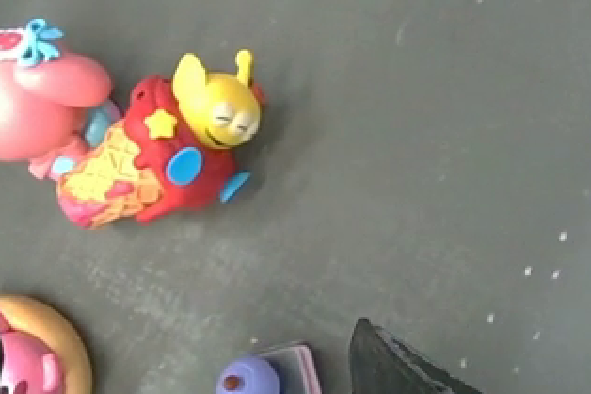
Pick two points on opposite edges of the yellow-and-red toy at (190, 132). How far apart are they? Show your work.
Real size ≈ 5.9 cm
Edges: (80, 161), (260, 114)
Apparent size = √((260 − 80)² + (161 − 114)²) = 186 px
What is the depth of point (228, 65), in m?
0.243
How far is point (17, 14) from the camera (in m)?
0.283
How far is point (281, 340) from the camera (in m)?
0.223
